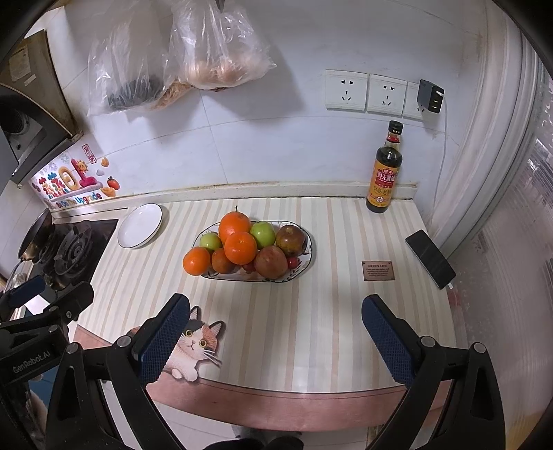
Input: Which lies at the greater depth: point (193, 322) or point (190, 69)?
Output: point (193, 322)
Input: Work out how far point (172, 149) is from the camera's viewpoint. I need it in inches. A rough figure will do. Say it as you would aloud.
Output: nineteen inches
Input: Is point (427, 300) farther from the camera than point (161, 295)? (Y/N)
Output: N
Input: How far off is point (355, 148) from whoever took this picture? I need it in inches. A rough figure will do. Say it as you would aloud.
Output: eighteen inches
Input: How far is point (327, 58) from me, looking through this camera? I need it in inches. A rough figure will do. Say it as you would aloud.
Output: twelve inches
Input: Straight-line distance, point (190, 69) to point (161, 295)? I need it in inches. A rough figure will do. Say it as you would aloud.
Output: nineteen inches
